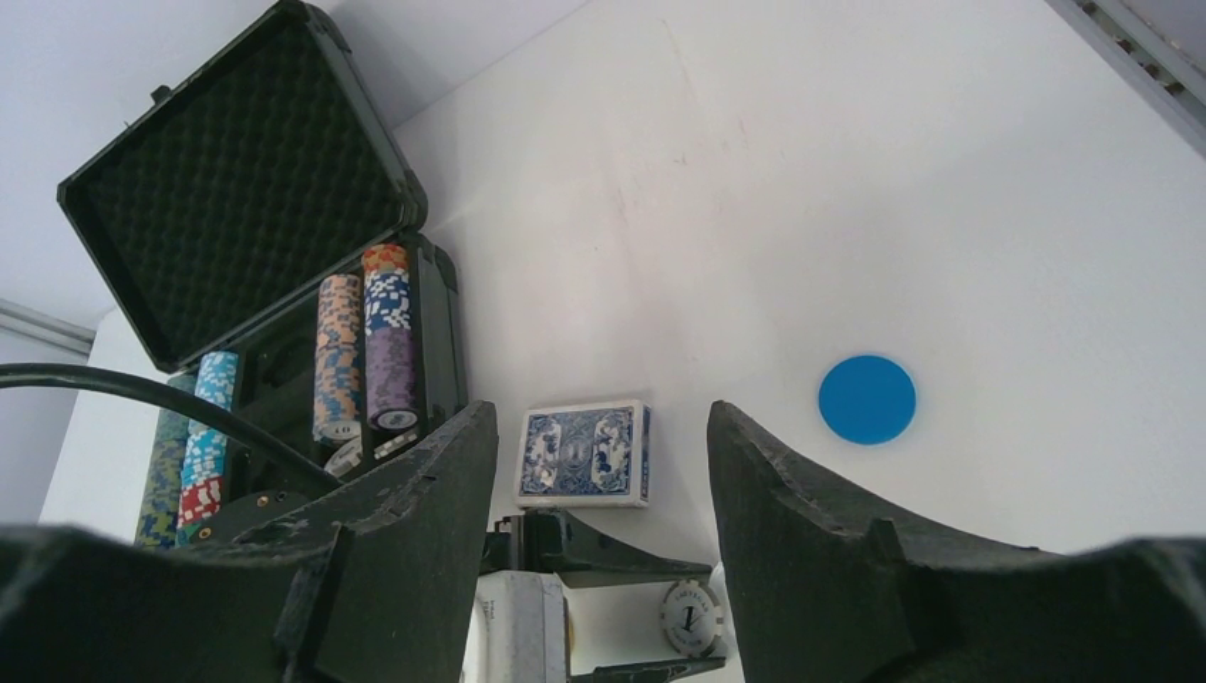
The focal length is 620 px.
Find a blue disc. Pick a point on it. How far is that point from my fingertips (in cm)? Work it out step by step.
Where the fingertips would meet: pixel (601, 411), depth: about 14.9 cm
Blue disc: pixel (868, 394), depth: about 33.6 cm
Ahead = object depth - fingertip depth = 33.6 - 14.9 = 18.7 cm
Right of the fingertips: about 14.5 cm
Down from the fingertips: about 1.2 cm
Total distance = sqrt(ahead^2 + right^2 + down^2) = sqrt(18.7^2 + 14.5^2 + 1.2^2) = 23.7 cm
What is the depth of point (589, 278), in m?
0.470
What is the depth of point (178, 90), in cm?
53.3
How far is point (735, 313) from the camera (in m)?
0.399
